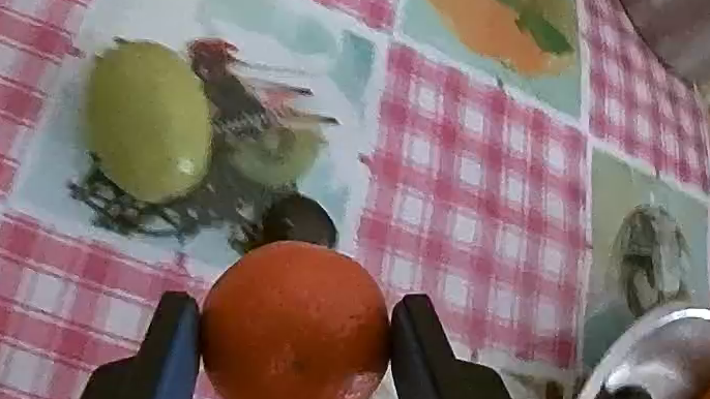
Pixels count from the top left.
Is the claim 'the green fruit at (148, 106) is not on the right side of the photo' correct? yes
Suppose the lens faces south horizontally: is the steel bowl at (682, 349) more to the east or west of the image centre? west
